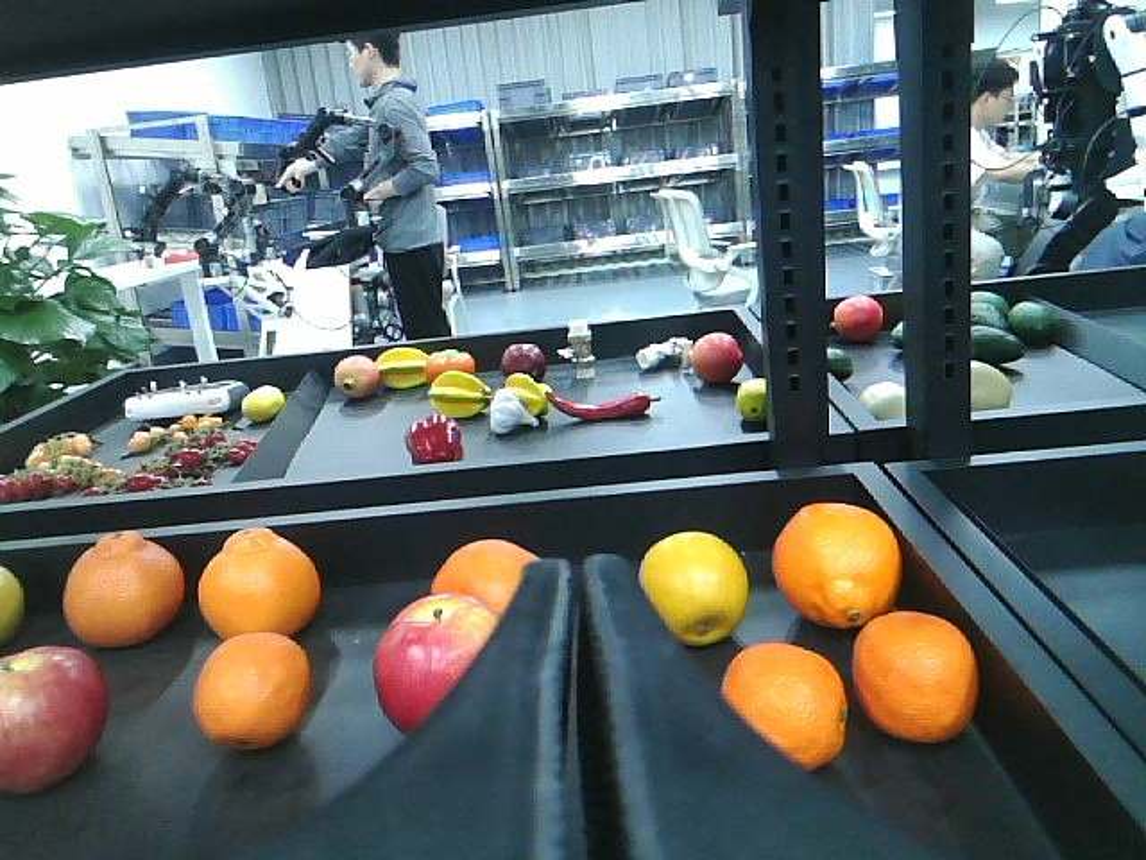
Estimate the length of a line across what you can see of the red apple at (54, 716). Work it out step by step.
Real size ≈ 8.7 cm
Endpoints: (54, 647), (54, 782)
Apparent size = 782 - 647 = 135 px
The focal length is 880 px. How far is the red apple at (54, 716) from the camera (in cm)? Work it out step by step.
Distance = focal length · real size / apparent size = 880 · 8.7 / 135 = 56.7 cm
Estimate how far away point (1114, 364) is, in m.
1.20
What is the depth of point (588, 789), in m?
0.11
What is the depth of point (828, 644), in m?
0.66
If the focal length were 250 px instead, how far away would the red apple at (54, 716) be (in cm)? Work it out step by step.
Distance = focal length · real size / apparent size = 250 · 8.7 / 135 = 16.1 cm
